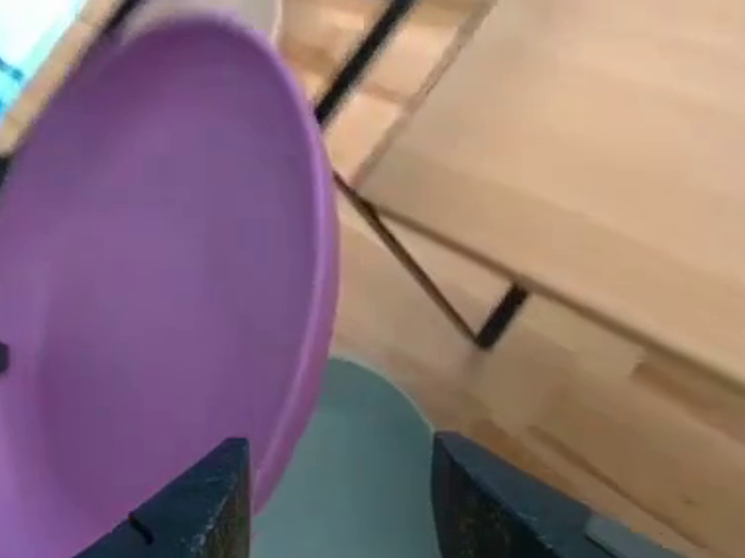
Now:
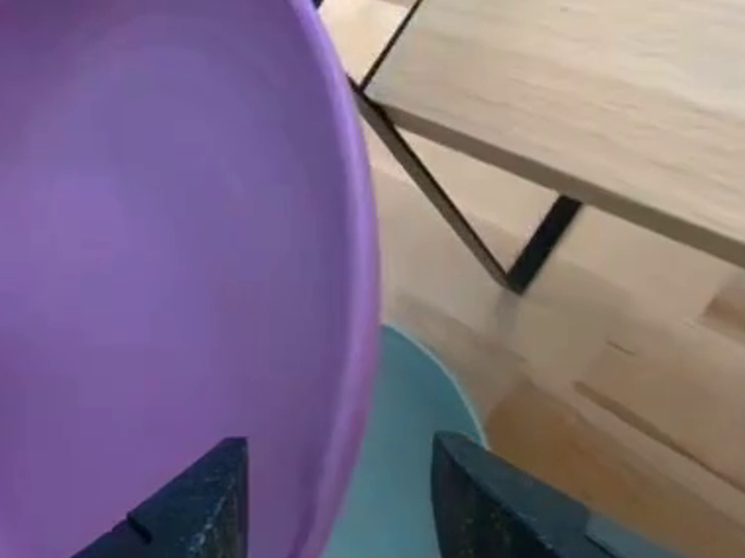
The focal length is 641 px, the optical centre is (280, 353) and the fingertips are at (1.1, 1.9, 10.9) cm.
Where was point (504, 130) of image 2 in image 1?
[468, 232]
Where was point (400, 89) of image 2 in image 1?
[384, 191]
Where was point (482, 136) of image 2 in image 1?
[449, 233]
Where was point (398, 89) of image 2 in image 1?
[383, 191]
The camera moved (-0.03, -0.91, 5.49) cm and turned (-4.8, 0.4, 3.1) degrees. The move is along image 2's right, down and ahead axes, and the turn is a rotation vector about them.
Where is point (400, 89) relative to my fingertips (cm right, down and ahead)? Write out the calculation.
In image 1: (384, 191)
Lens distortion: small
Without the rotation = (384, 191) rotated by (4.8, -0.4, -3.1) degrees = (371, 127)
Parallax in y = 127 - 89 = 38 px
Pixels from centre = 127 - 353 = -226 px
Depth = (focal length * move down - pixels from centre * move ahead) / parallax = (641 * (-0.91) - (-226) * 5.49) / 38 = (-583.31 - (-1240.74)) / 38 = 657.43 / 38 = 17.3 cm
Right of the camera = (x - centre x) * depth / focal length = (400 - 280) * 17.3 / 641 = 3.2 cm
Down from the camera = (y - centre y) * depth / focal length = (89 - 353) * 17.3 / 641 = -7.1 cm
Offset = (right, down, depth) - fingertips = (3.2, -7.1, 17.3) - (1.1, 1.9, 10.9) = (2.1, -9.0, 6.4) cm
Between the fingers? no
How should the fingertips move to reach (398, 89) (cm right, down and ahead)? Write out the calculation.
In image 1: (383, 191)
Lens distortion: small
Without the rotation = (383, 191) rotated by (4.8, -0.4, -3.1) degrees = (370, 127)
Parallax in y = 127 - 89 = 38 px
Pixels from centre = 127 - 353 = -226 px
Depth = (focal length * move down - pixels from centre * move ahead) / parallax = (641 * (-0.91) - (-226) * 5.49) / 38 = (-583.31 - (-1240.74)) / 38 = 657.43 / 38 = 17.3 cm
Right of the camera = (x - centre x) * depth / focal length = (398 - 280) * 17.3 / 641 = 3.2 cm
Down from the camera = (y - centre y) * depth / focal length = (89 - 353) * 17.3 / 641 = -7.1 cm
Offset = (right, down, depth) - fingertips = (3.2, -7.1, 17.3) - (1.1, 1.9, 10.9) = (2.1, -9.0, 6.4) cm
Between the fingers? no
